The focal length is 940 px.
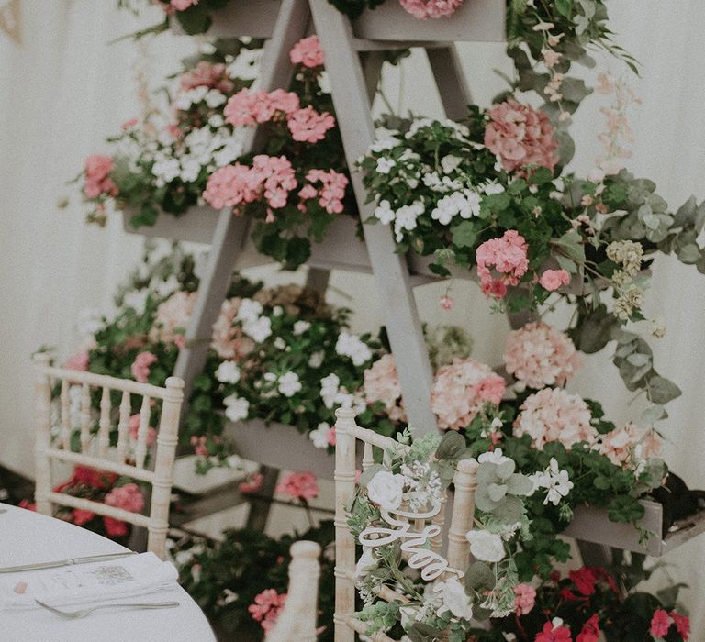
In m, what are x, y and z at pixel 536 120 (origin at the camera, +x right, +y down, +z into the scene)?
(0.40, -0.44, 2.04)

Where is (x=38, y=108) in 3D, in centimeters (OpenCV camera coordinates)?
(-113, -76, 337)

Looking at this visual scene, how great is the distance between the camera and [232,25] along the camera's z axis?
2189mm

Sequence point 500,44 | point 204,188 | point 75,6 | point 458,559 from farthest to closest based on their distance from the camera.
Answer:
point 75,6 → point 500,44 → point 204,188 → point 458,559

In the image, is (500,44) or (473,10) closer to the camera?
(473,10)

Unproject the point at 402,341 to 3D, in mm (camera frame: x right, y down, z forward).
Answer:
(107, 44, 2010)

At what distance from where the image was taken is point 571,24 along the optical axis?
189 cm

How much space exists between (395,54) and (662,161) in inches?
30.4

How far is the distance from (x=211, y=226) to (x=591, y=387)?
1119mm

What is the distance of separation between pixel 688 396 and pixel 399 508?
1248 millimetres

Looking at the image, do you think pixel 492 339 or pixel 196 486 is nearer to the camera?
pixel 492 339

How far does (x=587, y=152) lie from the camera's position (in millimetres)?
2537

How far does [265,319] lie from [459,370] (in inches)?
20.6

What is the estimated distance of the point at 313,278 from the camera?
2703 millimetres

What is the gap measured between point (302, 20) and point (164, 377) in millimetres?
917

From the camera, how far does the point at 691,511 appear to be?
2.00m

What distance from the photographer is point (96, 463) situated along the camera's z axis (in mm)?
2020

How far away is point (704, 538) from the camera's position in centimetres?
242

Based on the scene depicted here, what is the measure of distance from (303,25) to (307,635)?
1.53m

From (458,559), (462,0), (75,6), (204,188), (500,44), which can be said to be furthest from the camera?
(75,6)

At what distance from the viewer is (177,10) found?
2186 mm

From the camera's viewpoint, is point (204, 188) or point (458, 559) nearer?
point (458, 559)

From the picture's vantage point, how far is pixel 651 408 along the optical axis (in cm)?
190
